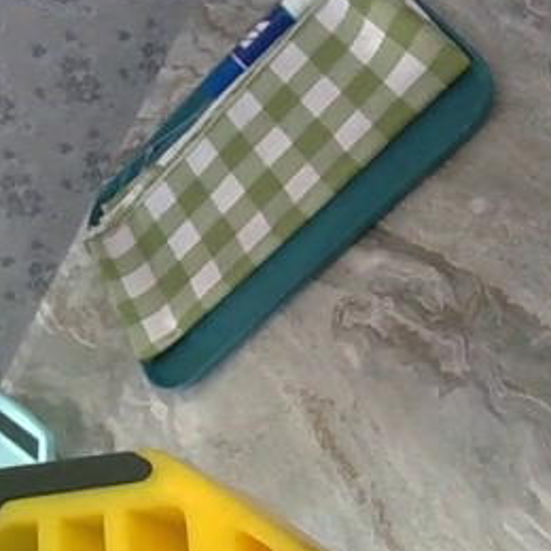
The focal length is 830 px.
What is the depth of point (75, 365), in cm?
67.1
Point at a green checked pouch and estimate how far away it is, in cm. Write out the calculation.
Position in the image: (365, 60)
Edges: (110, 294), (412, 2)
Span in pixels = sqrt((412 - 110)^2 + (294 - 2)^2) = 420 px
True span ≈ 30.2 cm
Distance = focal length * true span / span in pixels = 830 * 30.2 / 420 = 59.7 cm
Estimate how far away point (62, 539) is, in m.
0.14
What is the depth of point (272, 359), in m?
0.55
